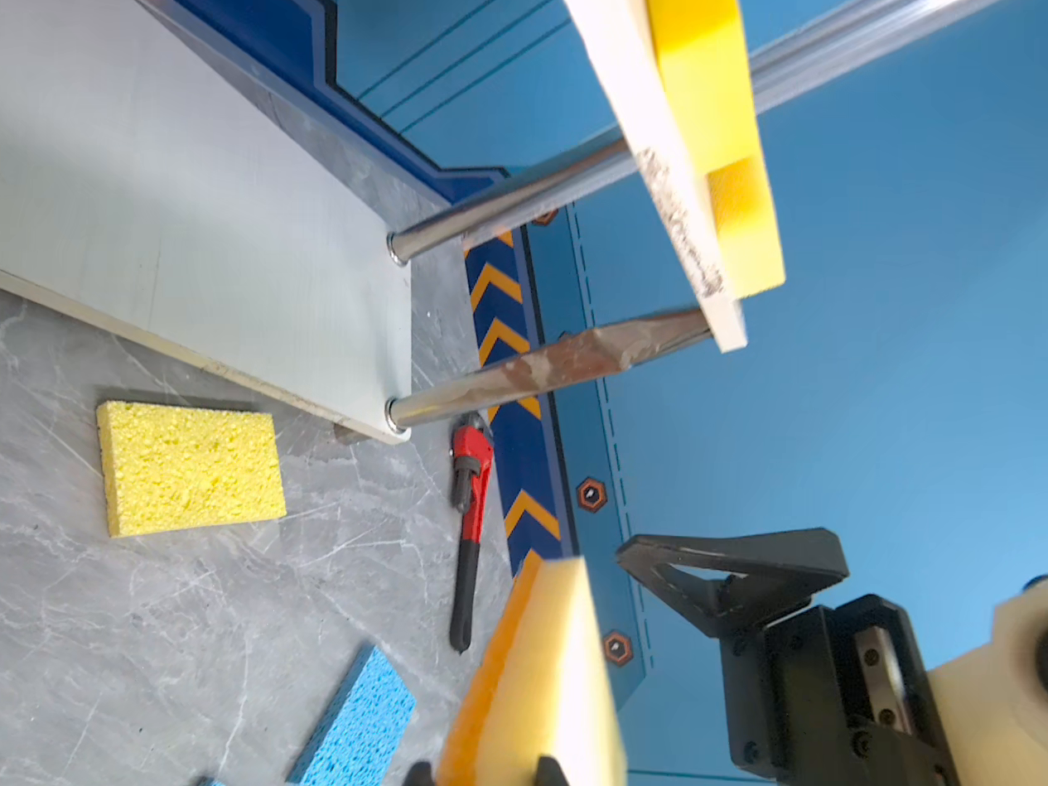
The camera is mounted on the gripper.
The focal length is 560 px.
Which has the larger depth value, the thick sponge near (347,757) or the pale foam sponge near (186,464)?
thick sponge
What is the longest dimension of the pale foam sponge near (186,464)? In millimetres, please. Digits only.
116
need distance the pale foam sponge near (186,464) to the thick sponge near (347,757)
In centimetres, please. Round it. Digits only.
24
